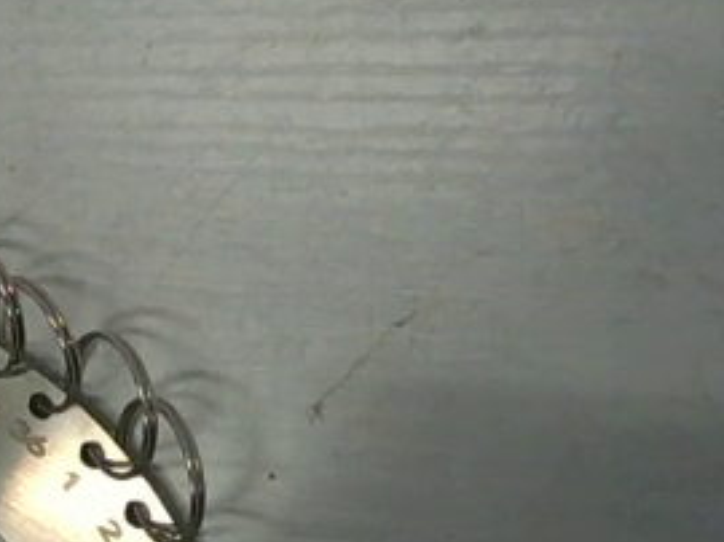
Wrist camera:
how much deeper in the frame is the spot at pixel (44, 454) than the spot at pixel (411, 49) Answer: 2.2 cm
Is the gap between the camera and the spot at pixel (585, 339) smaller than 10 cm? Answer: Nope
Kindly provide the distance between the spot at pixel (585, 339) and the spot at pixel (363, 178). Answer: 3.5 cm
Give the depth of the spot at pixel (280, 497) relative to the camera. Answer: 15.5 cm
